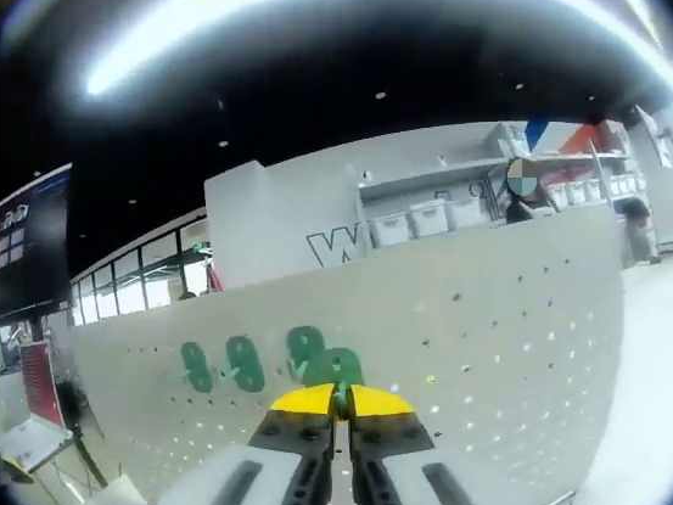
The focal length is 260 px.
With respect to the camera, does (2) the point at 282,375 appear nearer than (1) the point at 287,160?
Yes

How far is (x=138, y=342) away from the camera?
18.7 centimetres

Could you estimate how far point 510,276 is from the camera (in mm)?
148

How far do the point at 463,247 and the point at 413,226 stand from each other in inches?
76.25

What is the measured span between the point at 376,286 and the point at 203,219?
4.026m

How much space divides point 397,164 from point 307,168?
3.313 ft

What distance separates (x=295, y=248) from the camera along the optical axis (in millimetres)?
2761

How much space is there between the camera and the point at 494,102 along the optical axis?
7.452ft

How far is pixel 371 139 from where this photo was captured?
9.044 feet

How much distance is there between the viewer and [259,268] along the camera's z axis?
8.711ft

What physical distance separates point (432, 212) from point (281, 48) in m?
1.733

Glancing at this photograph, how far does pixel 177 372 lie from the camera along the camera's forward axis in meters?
0.178

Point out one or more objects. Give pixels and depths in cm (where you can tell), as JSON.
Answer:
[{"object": "small green hook assembly", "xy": [335, 365]}, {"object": "plate", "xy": [480, 330], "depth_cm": 14.8}]

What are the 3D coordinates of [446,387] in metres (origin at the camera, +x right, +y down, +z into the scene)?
(0.076, 0.092, 0.149)

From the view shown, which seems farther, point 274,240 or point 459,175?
point 274,240

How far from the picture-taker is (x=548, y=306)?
0.141 meters

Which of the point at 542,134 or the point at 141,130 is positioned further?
the point at 542,134

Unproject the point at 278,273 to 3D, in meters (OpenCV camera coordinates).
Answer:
(-0.632, 0.222, 2.744)
